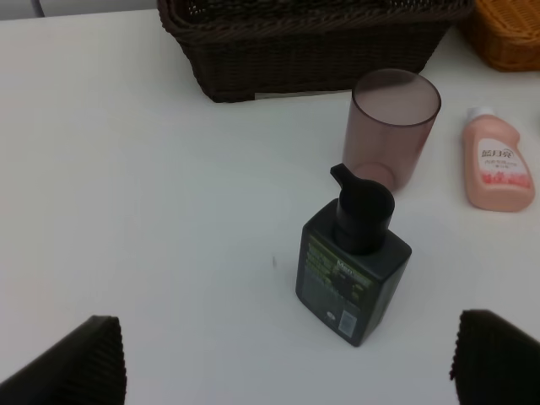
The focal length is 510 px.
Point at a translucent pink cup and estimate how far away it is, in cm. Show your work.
Location: (392, 126)
Endpoints: (349, 109), (425, 142)
Size in pixels = sqrt((425 - 349)**2 + (142 - 109)**2) = 83 px
Physical size ~ 6.9 cm
Distance = focal length * physical size / size in pixels = 510 * 6.9 / 83 = 42.4 cm
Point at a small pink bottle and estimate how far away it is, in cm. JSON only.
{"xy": [498, 162], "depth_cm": 47.0}
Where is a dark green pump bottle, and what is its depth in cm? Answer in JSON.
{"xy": [353, 263], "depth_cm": 31.7}
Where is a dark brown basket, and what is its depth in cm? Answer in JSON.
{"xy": [312, 51], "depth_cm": 51.4}
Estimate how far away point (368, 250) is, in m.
0.32
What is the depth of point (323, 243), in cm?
32.7
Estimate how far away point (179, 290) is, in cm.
42.7
